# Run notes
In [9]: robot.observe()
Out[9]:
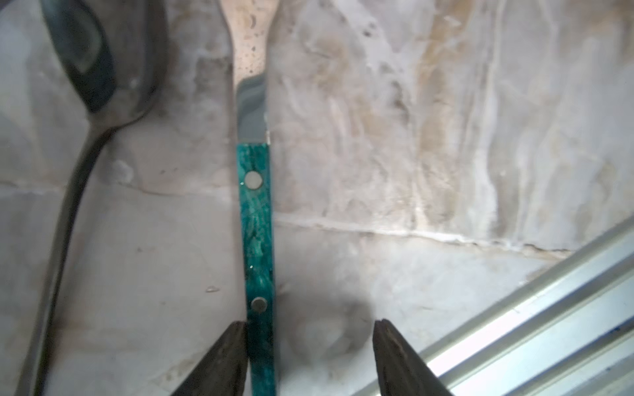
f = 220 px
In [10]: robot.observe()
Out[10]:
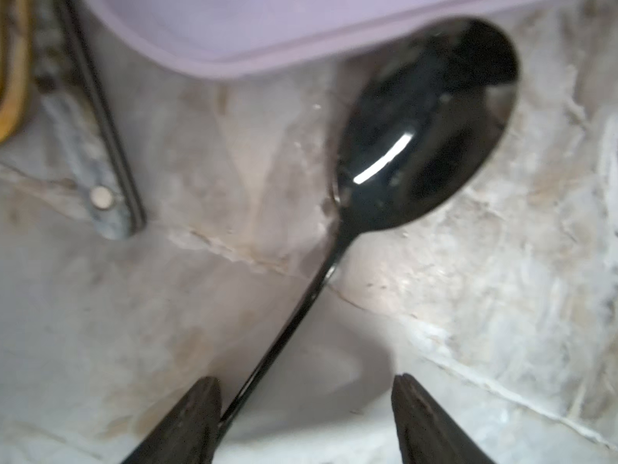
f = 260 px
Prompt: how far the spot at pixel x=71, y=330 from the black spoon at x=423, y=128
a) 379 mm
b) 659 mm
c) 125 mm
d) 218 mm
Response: c) 125 mm

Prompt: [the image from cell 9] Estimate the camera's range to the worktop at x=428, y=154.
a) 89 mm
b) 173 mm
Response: a) 89 mm

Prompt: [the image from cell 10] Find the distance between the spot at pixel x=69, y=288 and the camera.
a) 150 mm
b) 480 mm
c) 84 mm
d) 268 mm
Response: c) 84 mm

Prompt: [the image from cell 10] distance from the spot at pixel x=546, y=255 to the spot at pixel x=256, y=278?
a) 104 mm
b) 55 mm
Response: a) 104 mm

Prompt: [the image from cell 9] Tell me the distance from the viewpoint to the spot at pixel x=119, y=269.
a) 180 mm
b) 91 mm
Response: b) 91 mm

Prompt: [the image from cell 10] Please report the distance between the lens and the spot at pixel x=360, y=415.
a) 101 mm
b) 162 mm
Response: a) 101 mm

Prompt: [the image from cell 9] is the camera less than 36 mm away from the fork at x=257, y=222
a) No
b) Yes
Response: a) No

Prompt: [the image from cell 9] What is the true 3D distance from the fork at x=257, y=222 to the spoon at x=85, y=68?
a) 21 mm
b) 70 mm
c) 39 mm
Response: b) 70 mm

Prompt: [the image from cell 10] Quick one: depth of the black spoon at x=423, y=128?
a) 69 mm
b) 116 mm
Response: a) 69 mm

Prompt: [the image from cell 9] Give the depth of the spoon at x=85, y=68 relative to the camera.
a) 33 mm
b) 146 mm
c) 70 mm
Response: c) 70 mm

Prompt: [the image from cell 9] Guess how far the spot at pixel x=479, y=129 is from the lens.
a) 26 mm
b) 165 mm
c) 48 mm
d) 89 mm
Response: d) 89 mm

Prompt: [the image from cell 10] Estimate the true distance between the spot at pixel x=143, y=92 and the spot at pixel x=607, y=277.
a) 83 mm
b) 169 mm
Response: b) 169 mm

